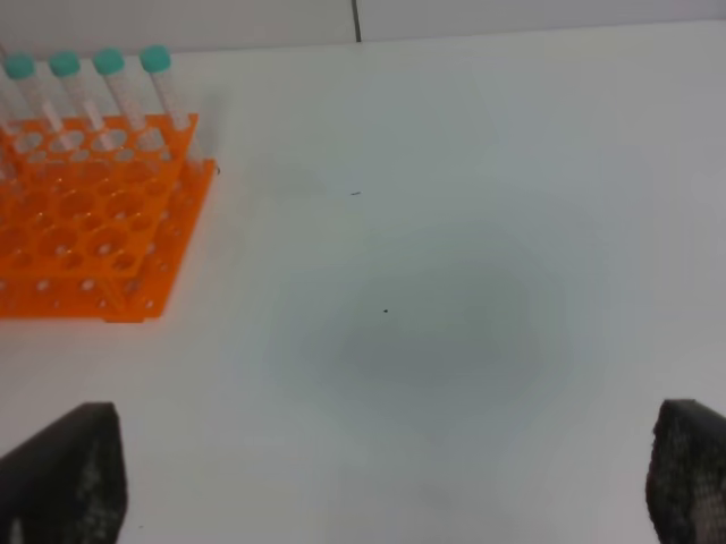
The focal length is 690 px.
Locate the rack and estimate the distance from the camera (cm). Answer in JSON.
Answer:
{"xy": [96, 243], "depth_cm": 48.3}

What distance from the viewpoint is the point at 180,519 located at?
386mm

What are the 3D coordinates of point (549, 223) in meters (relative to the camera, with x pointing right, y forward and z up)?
(0.138, 0.521, 0.037)

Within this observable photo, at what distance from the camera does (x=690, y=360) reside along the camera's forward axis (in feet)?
1.433

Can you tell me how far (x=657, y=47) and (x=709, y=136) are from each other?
0.455 ft

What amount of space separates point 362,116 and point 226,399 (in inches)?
11.81

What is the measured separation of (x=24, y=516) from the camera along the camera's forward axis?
9.4 cm

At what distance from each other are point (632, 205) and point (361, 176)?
0.212m

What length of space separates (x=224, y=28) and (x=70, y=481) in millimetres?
662

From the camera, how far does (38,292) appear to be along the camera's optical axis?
0.490 metres

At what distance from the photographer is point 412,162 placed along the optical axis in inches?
22.65

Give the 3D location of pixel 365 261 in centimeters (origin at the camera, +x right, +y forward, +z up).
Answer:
(0.0, 50.6, 0.9)

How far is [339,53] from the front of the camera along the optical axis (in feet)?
2.262

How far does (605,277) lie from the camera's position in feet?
1.589

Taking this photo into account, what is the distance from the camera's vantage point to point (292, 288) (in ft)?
1.616

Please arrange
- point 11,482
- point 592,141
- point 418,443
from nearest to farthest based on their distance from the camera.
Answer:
1. point 11,482
2. point 418,443
3. point 592,141

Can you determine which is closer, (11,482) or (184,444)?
(11,482)

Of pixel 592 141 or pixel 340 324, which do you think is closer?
pixel 340 324
